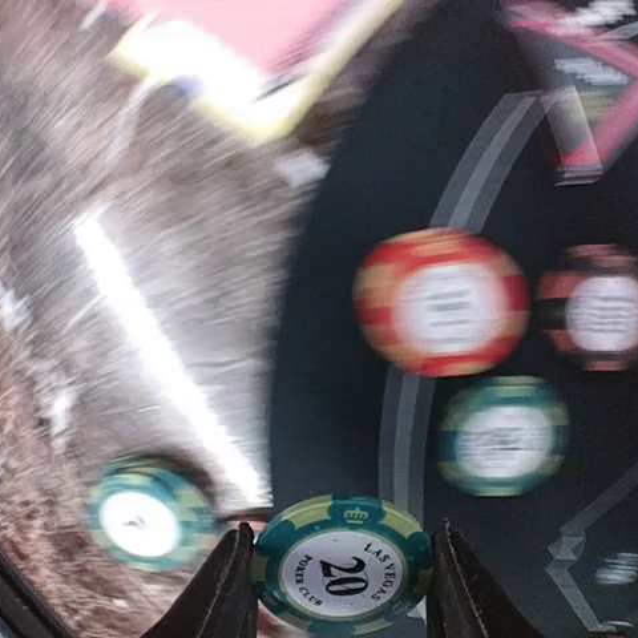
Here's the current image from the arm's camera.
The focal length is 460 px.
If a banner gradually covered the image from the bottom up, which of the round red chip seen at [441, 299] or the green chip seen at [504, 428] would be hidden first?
The green chip.
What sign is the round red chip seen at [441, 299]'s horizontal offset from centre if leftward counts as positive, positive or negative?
Negative.
